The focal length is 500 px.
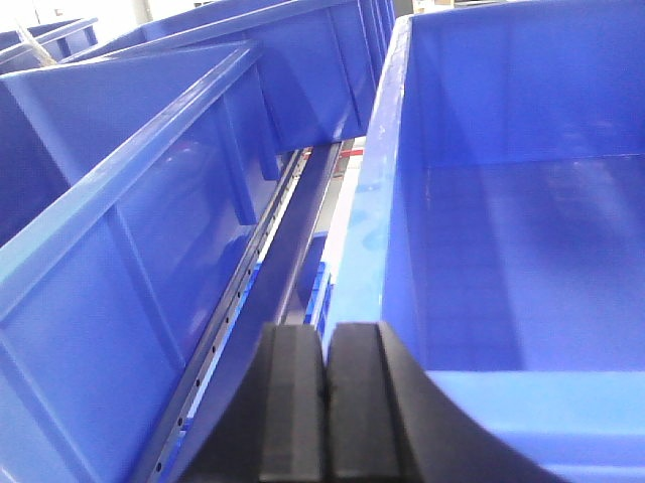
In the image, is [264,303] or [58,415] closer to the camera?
[58,415]

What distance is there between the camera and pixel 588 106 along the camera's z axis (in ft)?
1.680

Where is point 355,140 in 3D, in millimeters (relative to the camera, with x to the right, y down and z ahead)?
(43, -112, 655)

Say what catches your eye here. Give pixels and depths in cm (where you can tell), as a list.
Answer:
- perforated metal rail [239, 288]
- large blue bin [504, 252]: 43.5 cm

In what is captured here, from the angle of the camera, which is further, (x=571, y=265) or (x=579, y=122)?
(x=579, y=122)

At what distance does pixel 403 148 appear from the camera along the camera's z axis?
0.291m

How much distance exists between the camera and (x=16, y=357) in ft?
0.729

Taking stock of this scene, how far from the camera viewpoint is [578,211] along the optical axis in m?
0.466

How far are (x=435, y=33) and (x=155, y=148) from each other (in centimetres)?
31.6

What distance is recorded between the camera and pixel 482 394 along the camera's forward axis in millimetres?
108

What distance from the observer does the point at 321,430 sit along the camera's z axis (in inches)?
3.02

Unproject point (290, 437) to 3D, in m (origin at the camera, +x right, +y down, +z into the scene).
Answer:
(-0.005, 0.031, 0.074)

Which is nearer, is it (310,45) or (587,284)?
(587,284)

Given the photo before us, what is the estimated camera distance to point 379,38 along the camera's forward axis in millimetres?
610

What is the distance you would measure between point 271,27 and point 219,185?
0.234 metres

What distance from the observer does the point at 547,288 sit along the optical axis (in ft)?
1.278

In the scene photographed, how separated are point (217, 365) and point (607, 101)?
450 mm

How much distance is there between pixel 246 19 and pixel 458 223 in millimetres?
333
